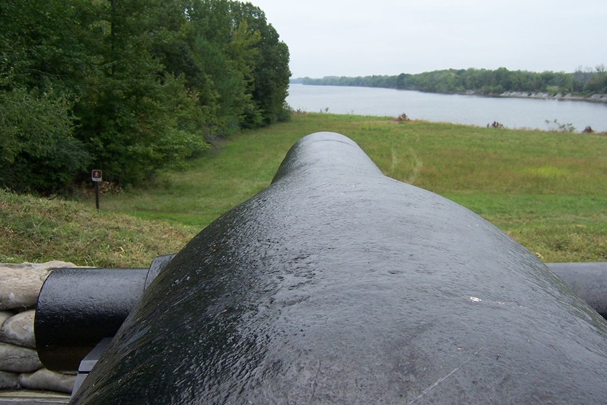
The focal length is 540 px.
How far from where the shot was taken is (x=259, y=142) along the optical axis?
34310 mm

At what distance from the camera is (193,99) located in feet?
86.3

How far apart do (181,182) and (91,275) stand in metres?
17.7

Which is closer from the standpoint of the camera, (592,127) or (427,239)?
(427,239)

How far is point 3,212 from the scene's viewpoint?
260 inches

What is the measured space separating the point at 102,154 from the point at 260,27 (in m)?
39.5

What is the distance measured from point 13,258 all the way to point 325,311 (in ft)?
16.9

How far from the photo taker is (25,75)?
11031 millimetres

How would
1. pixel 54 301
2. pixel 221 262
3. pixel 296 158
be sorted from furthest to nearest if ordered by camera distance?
pixel 296 158, pixel 54 301, pixel 221 262

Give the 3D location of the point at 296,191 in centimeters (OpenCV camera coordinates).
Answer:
(-2, -4, 191)

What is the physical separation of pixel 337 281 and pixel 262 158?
25.5 meters

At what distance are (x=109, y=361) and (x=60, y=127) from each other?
10.3 metres

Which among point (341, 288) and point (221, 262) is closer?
point (341, 288)

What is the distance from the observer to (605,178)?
19245 millimetres

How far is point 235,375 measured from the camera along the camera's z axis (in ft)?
2.65

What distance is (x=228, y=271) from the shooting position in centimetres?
124

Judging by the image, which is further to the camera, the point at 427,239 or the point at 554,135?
the point at 554,135

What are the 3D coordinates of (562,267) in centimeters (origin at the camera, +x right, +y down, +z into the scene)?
(101, 25, 209)

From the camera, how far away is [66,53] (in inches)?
502

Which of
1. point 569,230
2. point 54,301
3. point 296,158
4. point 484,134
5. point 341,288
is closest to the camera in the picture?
point 341,288

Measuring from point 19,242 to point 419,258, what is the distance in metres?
5.80

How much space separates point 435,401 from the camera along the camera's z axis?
73 centimetres

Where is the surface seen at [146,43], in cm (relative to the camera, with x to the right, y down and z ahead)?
(-451, -459, 1579)
